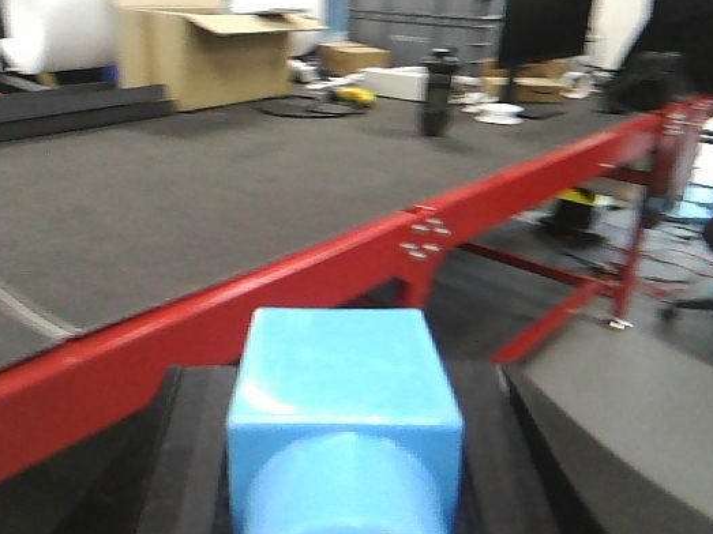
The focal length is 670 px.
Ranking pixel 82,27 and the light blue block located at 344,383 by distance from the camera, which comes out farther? Pixel 82,27.
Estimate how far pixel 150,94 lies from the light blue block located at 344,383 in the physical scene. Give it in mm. About 1719 mm.
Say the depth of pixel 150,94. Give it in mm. About 1676 mm.
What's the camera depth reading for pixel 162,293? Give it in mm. About 833 mm.
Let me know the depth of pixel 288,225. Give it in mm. About 1045 mm.
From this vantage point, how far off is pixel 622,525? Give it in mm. About 77 mm.
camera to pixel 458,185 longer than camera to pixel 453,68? Nope.
